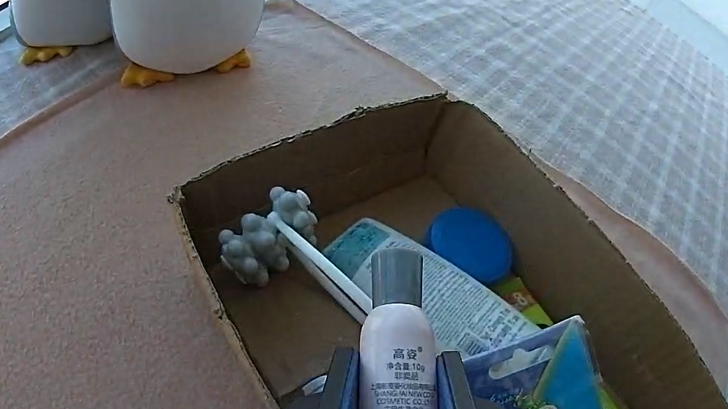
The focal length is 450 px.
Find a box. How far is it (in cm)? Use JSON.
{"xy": [400, 164], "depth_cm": 26.8}
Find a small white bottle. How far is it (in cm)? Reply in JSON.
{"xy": [396, 349], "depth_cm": 11.2}
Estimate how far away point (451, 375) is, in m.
0.107
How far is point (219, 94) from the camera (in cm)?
29.9
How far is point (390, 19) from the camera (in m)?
0.417
